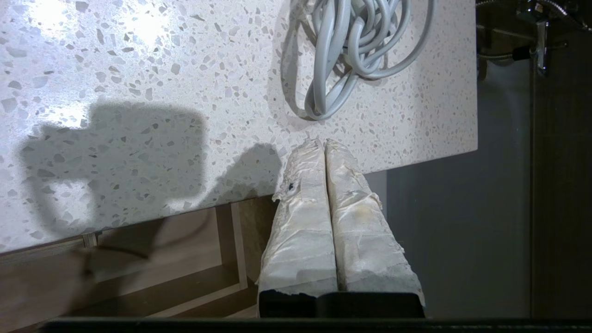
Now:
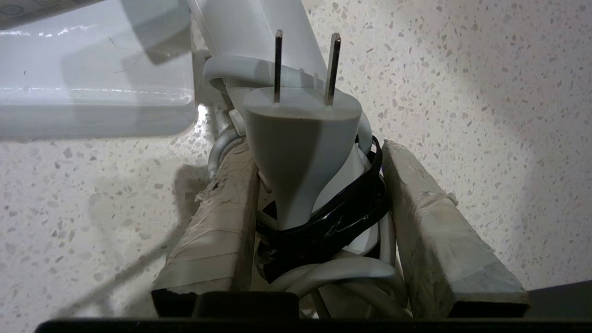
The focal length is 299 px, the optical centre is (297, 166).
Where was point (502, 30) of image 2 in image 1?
out of view
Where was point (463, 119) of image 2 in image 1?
out of view
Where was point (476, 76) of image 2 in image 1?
out of view
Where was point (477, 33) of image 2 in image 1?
out of view
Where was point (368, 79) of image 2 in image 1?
out of view
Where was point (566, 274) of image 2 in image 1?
[456, 144]
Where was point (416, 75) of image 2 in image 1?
out of view
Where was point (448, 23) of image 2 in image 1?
out of view
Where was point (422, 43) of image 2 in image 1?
out of view
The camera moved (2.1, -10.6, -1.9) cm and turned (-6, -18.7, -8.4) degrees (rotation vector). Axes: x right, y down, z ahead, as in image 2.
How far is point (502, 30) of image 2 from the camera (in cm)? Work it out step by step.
In image 1: out of view, so can't triangulate
Depth ≈ 17.4 cm
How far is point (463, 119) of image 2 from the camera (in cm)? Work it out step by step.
In image 1: out of view, so can't triangulate
Depth ≈ 18.2 cm
